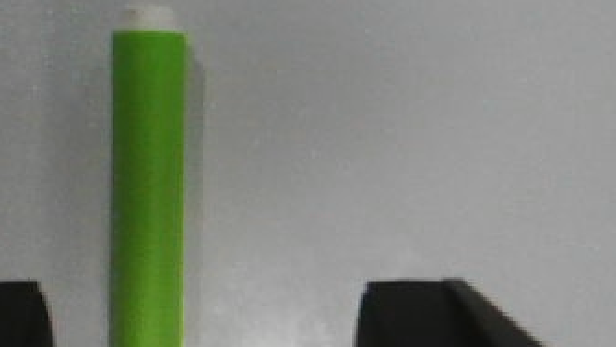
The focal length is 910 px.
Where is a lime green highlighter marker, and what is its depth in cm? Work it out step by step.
Pixel: (146, 277)
Edges: (110, 290), (184, 291)
Span in pixels = √((184 − 110)² + (291 − 290)²) = 74 px
Actual span ≈ 1.5 cm
Depth = focal length × actual span ÷ span in pixels = 910 × 1.5 ÷ 74 = 18.4 cm
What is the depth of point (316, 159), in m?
0.202
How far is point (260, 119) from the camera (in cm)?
20.2
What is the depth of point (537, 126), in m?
0.202
